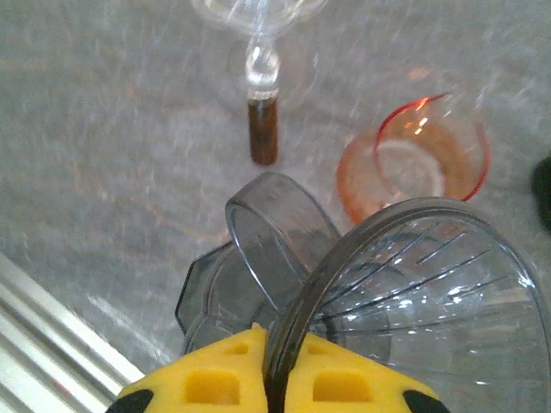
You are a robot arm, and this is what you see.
Seen from the camera, point 384,185 lies at a depth of 32.5 centimeters.
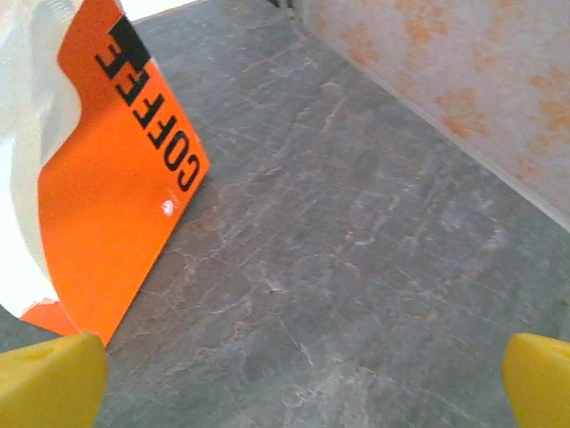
Seen from the camera, point 328,149 lies at a depth of 28.8 centimeters.
